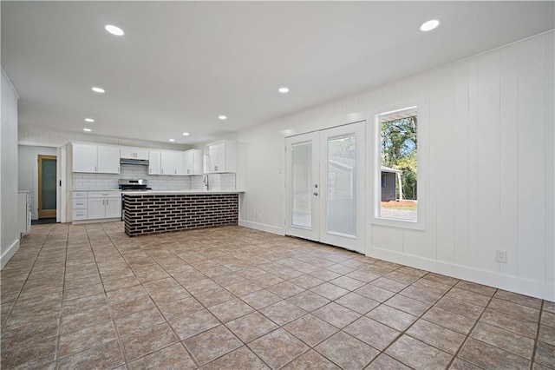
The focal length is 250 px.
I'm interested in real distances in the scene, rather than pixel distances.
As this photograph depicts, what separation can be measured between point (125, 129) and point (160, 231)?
314cm

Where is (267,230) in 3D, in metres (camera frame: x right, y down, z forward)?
(-0.23, 1.05, 5.76)

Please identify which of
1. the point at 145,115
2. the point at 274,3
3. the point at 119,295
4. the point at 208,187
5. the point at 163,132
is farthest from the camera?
the point at 208,187

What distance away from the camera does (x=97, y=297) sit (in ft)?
7.66

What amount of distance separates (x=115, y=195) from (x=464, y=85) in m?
8.29

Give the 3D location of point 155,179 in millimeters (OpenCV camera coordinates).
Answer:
(-4208, -195, 8602)

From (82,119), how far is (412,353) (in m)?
7.09

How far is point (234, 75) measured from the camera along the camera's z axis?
3400 mm

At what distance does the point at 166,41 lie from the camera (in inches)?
101

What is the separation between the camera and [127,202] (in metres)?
5.38

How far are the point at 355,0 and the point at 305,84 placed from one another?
170cm

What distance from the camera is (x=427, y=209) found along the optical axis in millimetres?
3166

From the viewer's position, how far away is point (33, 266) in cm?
319

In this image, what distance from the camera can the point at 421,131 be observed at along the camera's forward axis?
10.6ft

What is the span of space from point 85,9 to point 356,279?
144 inches

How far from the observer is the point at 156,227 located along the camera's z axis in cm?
543

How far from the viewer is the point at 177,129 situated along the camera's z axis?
668cm

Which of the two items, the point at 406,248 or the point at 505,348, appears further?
the point at 406,248

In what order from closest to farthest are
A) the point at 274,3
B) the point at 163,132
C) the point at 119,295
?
the point at 274,3 < the point at 119,295 < the point at 163,132

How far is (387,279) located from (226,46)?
10.3 ft

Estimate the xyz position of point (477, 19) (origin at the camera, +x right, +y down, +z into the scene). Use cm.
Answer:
(176, -146, 220)

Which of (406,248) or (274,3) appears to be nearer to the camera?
(274,3)

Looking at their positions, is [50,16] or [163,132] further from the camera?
[163,132]
